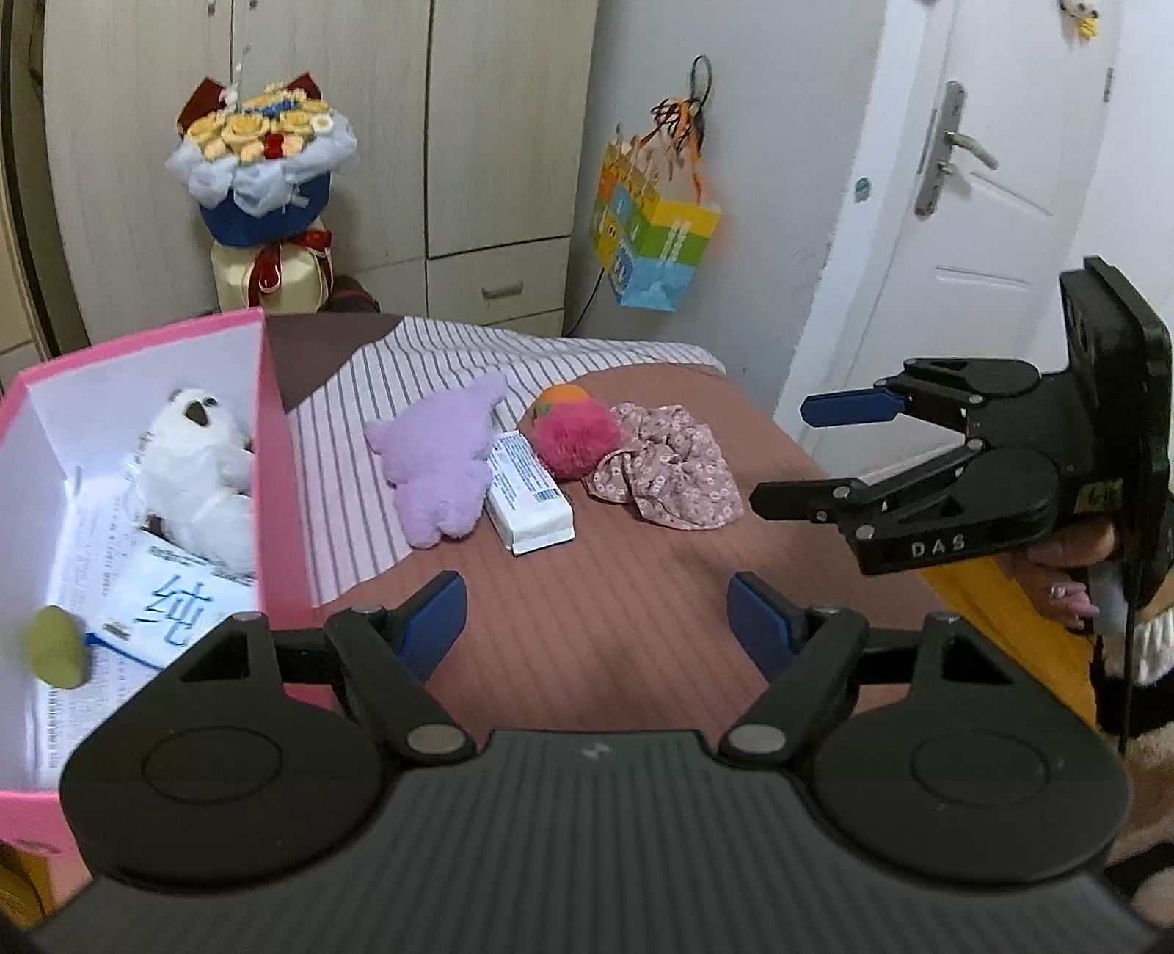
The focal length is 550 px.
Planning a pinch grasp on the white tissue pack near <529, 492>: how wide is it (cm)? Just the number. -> 4.4
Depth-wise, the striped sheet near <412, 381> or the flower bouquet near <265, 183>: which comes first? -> striped sheet
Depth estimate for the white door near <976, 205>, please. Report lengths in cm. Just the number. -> 68.1
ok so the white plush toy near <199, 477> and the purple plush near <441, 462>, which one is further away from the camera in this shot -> purple plush
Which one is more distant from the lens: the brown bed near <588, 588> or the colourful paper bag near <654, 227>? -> colourful paper bag
